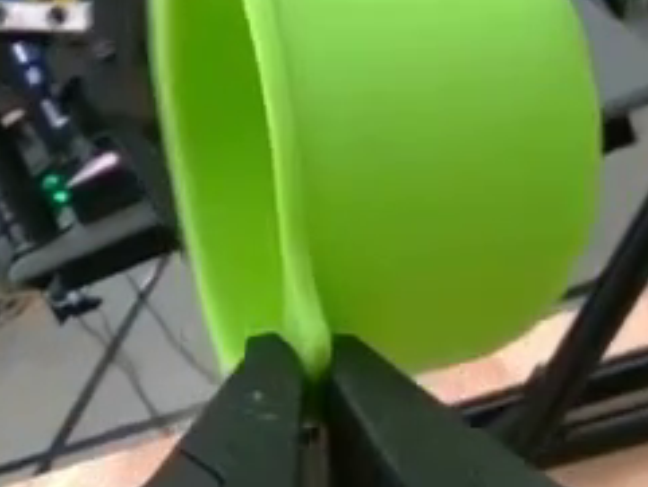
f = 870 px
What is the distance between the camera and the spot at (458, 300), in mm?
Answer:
118 mm
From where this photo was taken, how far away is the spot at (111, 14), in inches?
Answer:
9.8 in
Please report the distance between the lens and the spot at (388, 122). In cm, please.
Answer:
10.9 cm
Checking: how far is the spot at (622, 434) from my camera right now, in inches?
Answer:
22.3 in
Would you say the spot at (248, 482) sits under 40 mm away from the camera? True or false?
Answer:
False
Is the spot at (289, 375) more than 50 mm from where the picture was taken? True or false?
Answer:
True
